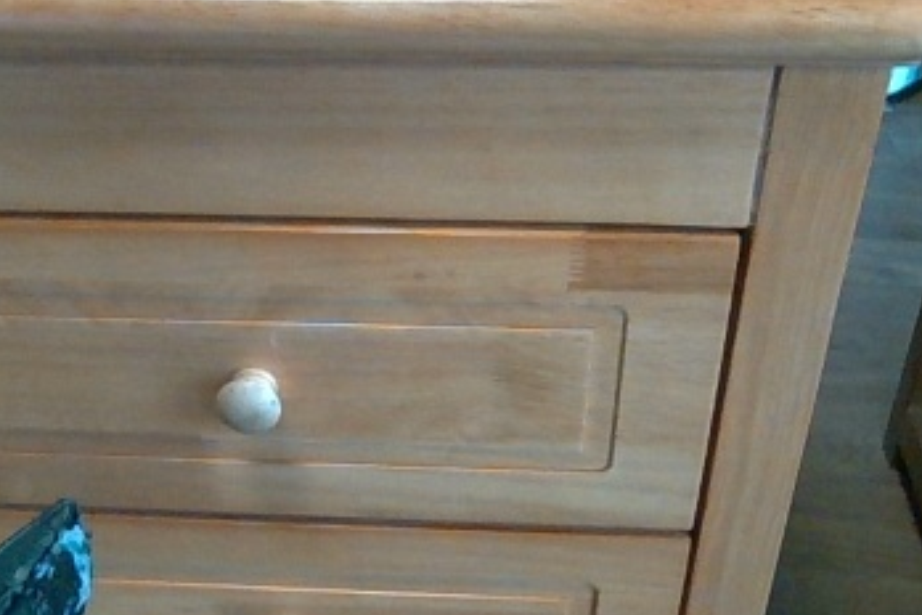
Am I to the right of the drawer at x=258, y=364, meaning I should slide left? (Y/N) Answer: Y
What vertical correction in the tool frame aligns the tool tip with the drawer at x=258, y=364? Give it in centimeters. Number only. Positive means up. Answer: -16.8
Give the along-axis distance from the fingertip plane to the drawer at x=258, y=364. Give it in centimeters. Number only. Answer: 27.4
